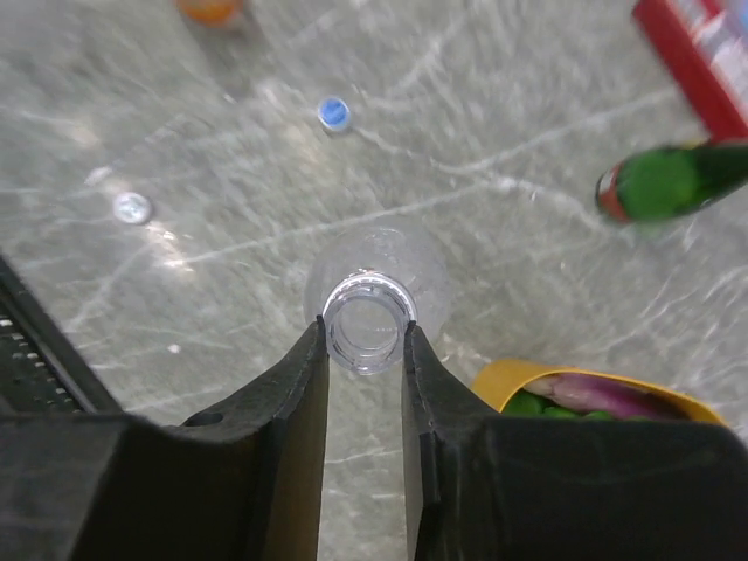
How much jaw opening does the small blue cap seen at 333,113 require in inches? Number only.

1.2

